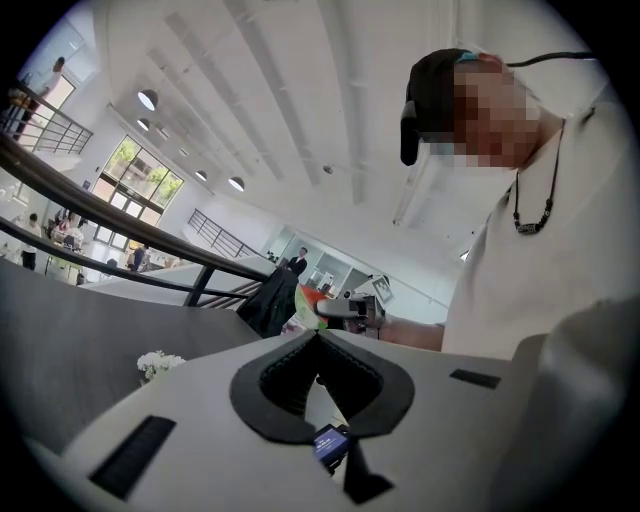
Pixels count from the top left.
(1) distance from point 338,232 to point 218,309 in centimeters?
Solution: Straight line: 346 cm.
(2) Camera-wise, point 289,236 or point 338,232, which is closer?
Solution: Point 338,232 is nearer the lens.
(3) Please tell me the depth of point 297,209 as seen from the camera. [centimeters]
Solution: About 444 cm.
